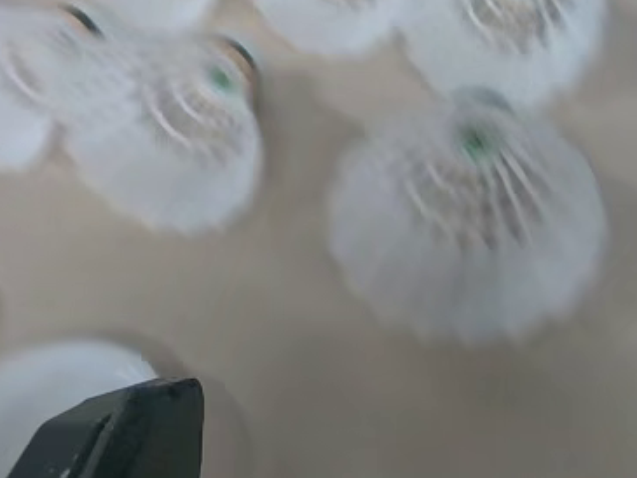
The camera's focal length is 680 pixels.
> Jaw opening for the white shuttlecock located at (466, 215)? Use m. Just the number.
0.077
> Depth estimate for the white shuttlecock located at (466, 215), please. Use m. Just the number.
0.198
